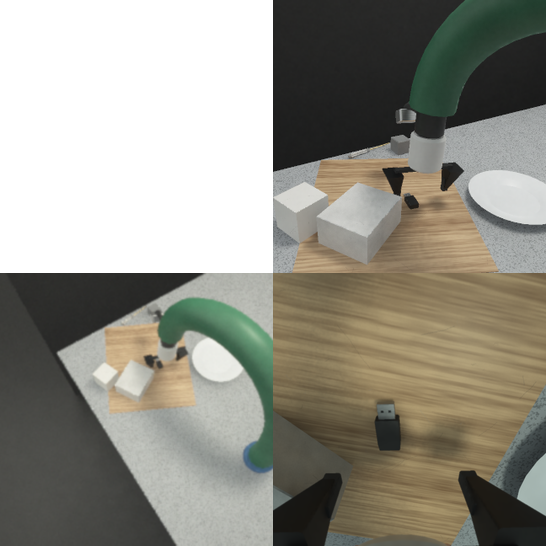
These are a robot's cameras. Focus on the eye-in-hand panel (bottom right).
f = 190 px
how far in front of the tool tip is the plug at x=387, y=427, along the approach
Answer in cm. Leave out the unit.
2.4
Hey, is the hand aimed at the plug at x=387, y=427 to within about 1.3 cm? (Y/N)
N.
